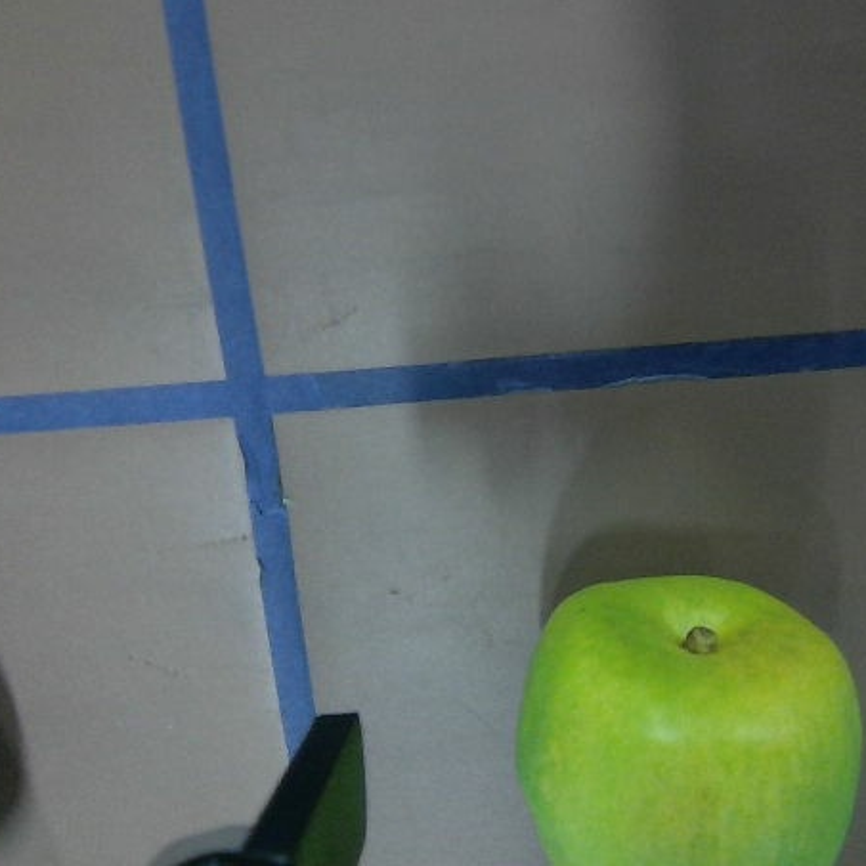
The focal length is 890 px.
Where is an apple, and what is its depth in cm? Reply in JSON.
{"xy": [689, 733], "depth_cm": 17.8}
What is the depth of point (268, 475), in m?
0.235
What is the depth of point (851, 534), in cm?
24.1
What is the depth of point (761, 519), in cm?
24.0
